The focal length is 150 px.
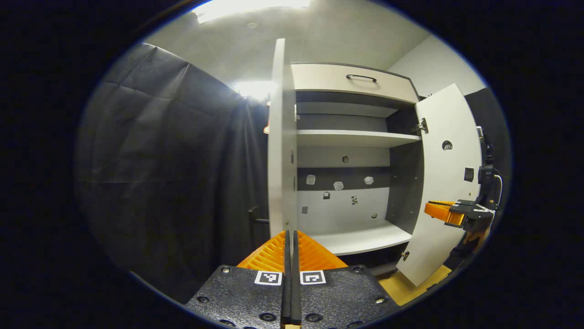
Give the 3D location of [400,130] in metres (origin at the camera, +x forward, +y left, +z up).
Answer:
(0.515, -0.499, 0.188)

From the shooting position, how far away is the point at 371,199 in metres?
0.662

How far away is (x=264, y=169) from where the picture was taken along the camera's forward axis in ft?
3.335

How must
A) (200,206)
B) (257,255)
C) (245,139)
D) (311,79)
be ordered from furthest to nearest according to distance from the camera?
(245,139) > (200,206) > (311,79) > (257,255)

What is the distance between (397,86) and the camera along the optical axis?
1.204 feet

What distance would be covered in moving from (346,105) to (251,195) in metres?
0.875

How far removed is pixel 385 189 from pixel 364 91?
0.562 meters

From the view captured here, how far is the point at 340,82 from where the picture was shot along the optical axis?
1.260 feet

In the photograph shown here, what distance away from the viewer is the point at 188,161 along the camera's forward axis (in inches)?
20.79

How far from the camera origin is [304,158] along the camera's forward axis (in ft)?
2.267

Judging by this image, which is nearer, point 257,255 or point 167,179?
point 257,255

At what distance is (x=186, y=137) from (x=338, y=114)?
0.716 meters

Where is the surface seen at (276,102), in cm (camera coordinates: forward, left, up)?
(14.6, 1.6, 8.1)

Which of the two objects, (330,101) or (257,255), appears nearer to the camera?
(257,255)

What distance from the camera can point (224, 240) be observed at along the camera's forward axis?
76.0 cm

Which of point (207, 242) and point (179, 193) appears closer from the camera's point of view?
point (179, 193)

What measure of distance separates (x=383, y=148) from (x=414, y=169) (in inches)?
9.63

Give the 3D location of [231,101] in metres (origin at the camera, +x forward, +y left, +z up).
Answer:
(0.840, 0.408, 0.508)

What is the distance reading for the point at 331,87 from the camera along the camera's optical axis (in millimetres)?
385

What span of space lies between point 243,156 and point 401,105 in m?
0.990

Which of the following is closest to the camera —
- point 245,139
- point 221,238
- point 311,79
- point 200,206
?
point 311,79

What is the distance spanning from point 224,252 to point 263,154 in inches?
32.83

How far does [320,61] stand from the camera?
394 mm
